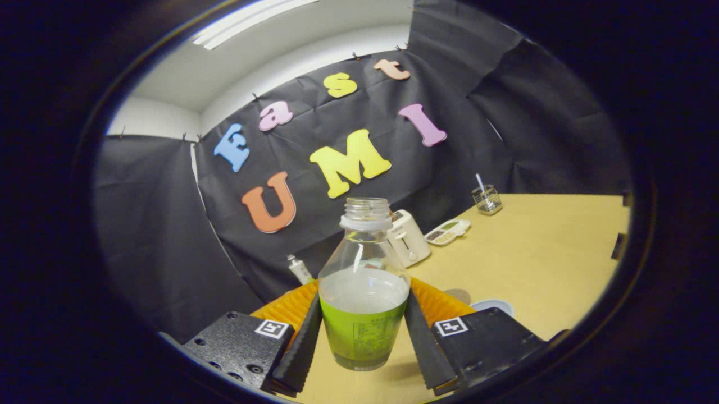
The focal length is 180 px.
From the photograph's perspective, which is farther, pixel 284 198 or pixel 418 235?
pixel 284 198

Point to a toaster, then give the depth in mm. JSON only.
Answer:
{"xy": [409, 238], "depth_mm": 509}

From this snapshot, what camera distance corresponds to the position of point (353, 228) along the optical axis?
4.28 inches

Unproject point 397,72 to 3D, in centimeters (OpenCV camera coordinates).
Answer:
(21.9, -100.7, 84.5)

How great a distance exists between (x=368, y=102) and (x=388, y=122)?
0.200m

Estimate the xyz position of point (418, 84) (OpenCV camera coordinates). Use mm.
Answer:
(337, -866, 836)

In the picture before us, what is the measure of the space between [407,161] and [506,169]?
25.03 inches

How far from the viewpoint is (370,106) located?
0.859 metres

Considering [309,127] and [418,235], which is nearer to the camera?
[418,235]

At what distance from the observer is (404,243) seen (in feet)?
1.675

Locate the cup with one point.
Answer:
[494, 306]

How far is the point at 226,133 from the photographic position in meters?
0.844

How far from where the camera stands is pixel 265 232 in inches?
31.09

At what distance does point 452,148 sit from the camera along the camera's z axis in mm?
834

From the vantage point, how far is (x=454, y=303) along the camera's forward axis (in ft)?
0.288

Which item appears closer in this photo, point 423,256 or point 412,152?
point 423,256

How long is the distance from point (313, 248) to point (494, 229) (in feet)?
2.447

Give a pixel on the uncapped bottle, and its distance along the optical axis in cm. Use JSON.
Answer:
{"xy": [363, 297], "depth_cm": 9.2}

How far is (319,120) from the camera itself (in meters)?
0.857

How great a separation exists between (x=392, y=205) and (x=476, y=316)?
2.517 ft

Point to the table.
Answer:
[539,252]
